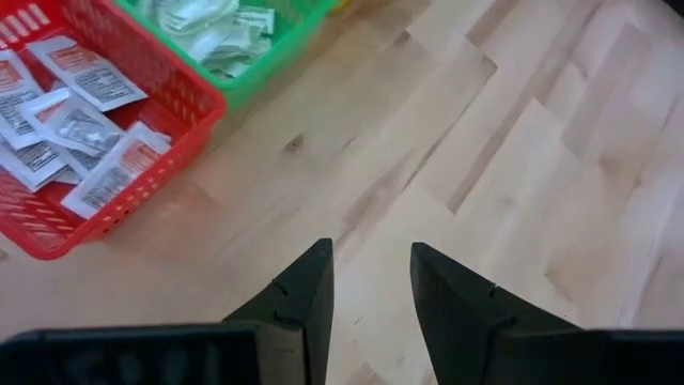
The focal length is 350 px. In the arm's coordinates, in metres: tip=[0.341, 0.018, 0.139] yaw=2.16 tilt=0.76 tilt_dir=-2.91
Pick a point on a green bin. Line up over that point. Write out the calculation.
Green bin: pixel (246, 85)
Where the gripper would land: (298, 290)
Offset right in the picture ~ -0.046 m
Offset up in the picture ~ 0.113 m
Picture right, in the arm's axes = (cos(yaw), sin(yaw)) = (cos(2.16), sin(2.16)) = (-0.556, 0.831)
Picture up, in the arm's axes = (-sin(yaw), cos(yaw)) = (-0.831, -0.556)
Move = offset right * picture right + offset up * picture up = -0.046 * (-0.556, 0.831) + 0.113 * (-0.831, -0.556) = (-0.068, -0.101) m
New position = tip + move = (0.341, 0.018) + (-0.068, -0.101) = (0.273, -0.083) m
Length of the move = sqrt((-0.068)**2 + (-0.101)**2) = 0.122 m
Lined up to begin with (within 0.02 m)? 0.122 >= 0.02, so no
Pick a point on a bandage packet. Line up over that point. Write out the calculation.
Bandage packet: pixel (81, 68)
Where the gripper would land: (298, 290)
Offset right in the picture ~ -0.148 m
Offset up in the picture ~ 0.131 m
Picture right, in the arm's axes = (cos(yaw), sin(yaw)) = (cos(2.16), sin(2.16)) = (-0.556, 0.831)
Picture up, in the arm's axes = (-sin(yaw), cos(yaw)) = (-0.831, -0.556)
Move = offset right * picture right + offset up * picture up = -0.148 * (-0.556, 0.831) + 0.131 * (-0.831, -0.556) = (-0.027, -0.196) m
New position = tip + move = (0.341, 0.018) + (-0.027, -0.196) = (0.314, -0.178) m
Length of the move = sqrt((-0.027)**2 + (-0.196)**2) = 0.198 m
Lined up to begin with (within 0.02 m)? 0.198 >= 0.02, so no
